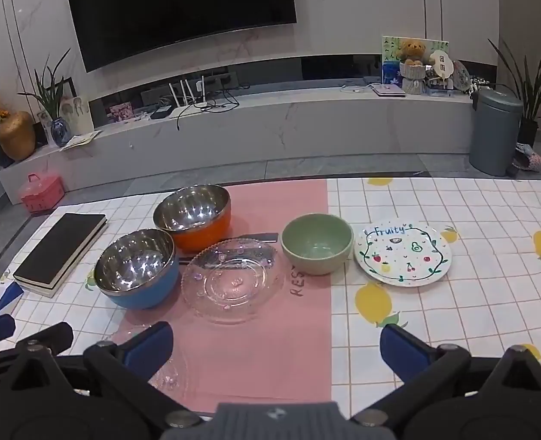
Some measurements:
<question>How far is the point at 308,121 from the point at 322,214?
(A) 216 cm (B) 115 cm</question>
<answer>(B) 115 cm</answer>
<question>whether the point at 65,92 is farther from the viewer than the point at 322,214
(A) No (B) Yes</question>
<answer>(B) Yes</answer>
<question>Find the depth of the point at 308,121.
(A) 149 cm (B) 97 cm (C) 230 cm</question>
<answer>(A) 149 cm</answer>
